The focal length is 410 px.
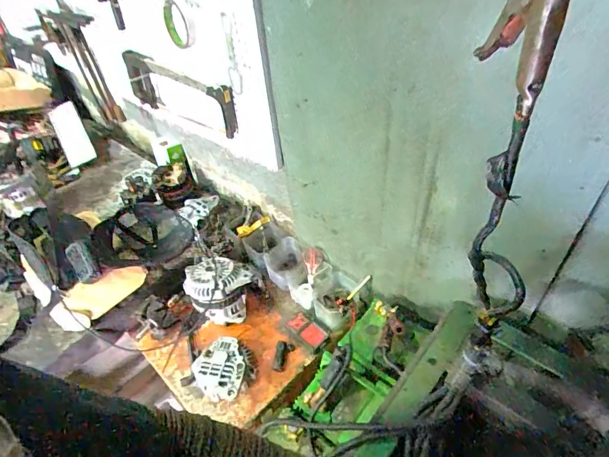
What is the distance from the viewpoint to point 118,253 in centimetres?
113.0

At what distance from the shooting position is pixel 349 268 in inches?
40.60

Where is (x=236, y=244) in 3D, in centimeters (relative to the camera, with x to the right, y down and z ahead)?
(-18.8, 4.5, 113.8)

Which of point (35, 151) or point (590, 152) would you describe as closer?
point (590, 152)

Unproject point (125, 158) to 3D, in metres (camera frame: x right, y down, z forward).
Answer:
(-0.676, -0.263, 1.554)

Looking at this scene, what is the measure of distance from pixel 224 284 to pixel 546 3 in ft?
2.875

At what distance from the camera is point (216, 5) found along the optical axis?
2.326ft

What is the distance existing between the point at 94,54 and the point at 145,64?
256mm

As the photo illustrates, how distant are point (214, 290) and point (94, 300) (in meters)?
0.299

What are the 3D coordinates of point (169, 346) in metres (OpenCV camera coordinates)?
(-0.339, 0.295, 1.032)

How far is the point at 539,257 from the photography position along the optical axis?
62.5cm

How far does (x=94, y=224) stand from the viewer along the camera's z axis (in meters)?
1.173

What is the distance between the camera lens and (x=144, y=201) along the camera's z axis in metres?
1.186

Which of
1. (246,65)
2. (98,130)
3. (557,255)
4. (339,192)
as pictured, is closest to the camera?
(557,255)

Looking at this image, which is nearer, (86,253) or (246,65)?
(246,65)

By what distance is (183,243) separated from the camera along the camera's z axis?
1111 millimetres

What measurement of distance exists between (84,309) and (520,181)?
975 millimetres

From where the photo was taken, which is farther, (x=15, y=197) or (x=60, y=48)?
(x=60, y=48)

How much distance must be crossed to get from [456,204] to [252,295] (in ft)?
2.066

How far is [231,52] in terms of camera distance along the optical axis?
778 millimetres

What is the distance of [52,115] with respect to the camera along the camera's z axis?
4.931 ft

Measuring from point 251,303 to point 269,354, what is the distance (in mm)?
161

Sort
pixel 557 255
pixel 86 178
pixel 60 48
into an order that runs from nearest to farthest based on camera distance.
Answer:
pixel 557 255 < pixel 60 48 < pixel 86 178
